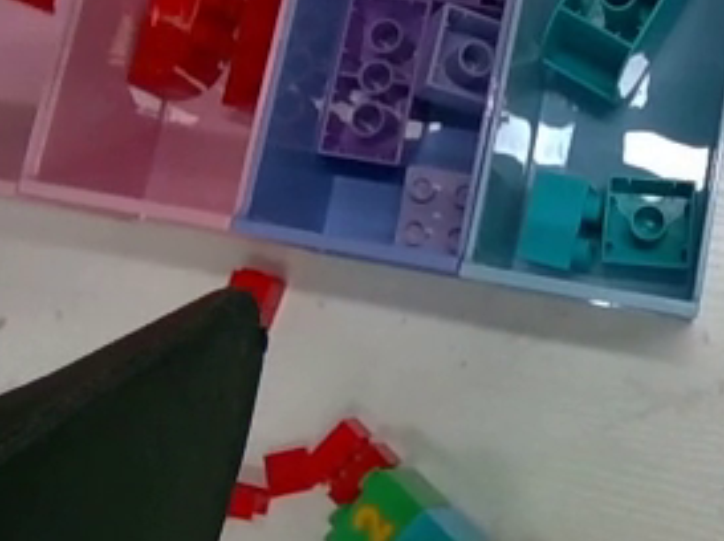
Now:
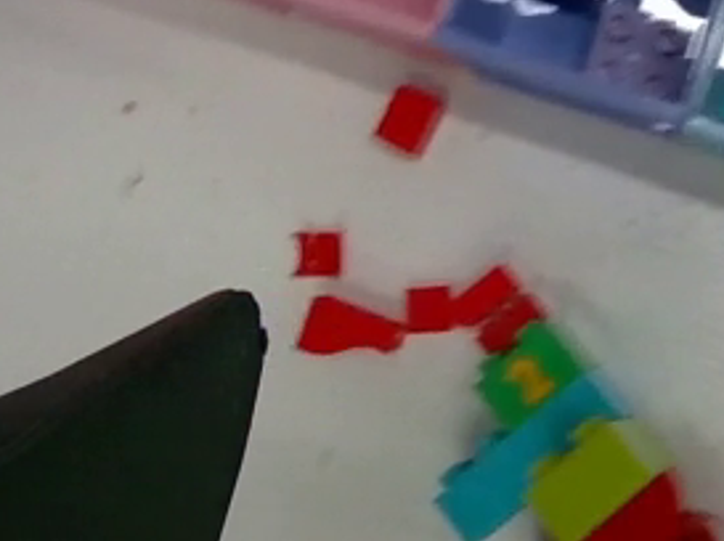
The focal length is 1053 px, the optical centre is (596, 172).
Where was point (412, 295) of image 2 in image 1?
[270, 461]
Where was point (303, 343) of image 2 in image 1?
hidden
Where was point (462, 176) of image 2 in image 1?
[305, 343]
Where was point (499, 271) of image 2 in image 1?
[345, 426]
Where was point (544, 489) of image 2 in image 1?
out of view
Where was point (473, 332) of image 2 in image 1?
[326, 487]
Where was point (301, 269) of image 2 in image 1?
hidden
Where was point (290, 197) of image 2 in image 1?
hidden
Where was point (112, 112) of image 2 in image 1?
out of view
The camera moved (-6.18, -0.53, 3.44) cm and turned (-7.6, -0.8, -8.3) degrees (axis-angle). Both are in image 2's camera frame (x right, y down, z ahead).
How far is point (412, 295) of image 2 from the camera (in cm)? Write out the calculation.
In image 1: (270, 461)
Lens distortion: small
Corrected for the turn = (270, 461) rotated by (7.6, 0.8, 8.3) degrees = (266, 268)
Shift in x = 266 − 412 = -146 px
Pixels from centre = 266 − 596 = -330 px
Depth = (focal length × move right − pixels from centre × move ahead) ÷ shift = (1053 × (-6.18) − (-330) × 3.44) ÷ (-146) = (-6507.54 − (-1135.2)) ÷ (-146) = -5372.34 ÷ (-146) = 36.8 cm
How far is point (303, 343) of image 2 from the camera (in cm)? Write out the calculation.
In image 1: hidden, so can't triangulate
Depth by eye ≈ 35.8 cm
